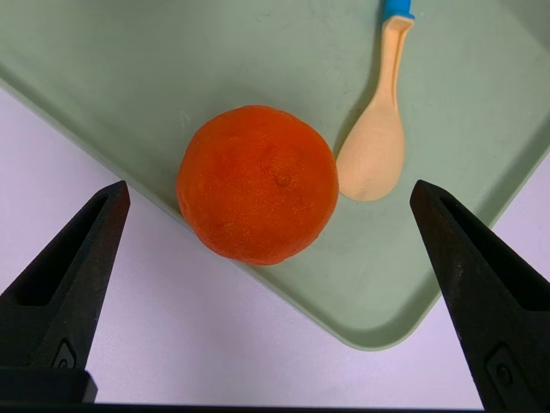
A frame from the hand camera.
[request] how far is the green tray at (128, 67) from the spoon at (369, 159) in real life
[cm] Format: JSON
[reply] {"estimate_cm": 14.5}
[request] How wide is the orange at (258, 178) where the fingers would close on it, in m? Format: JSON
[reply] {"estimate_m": 0.067}
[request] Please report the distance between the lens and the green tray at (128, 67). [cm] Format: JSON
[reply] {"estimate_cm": 20.4}
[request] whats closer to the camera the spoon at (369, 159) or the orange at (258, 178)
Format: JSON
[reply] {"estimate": "orange"}
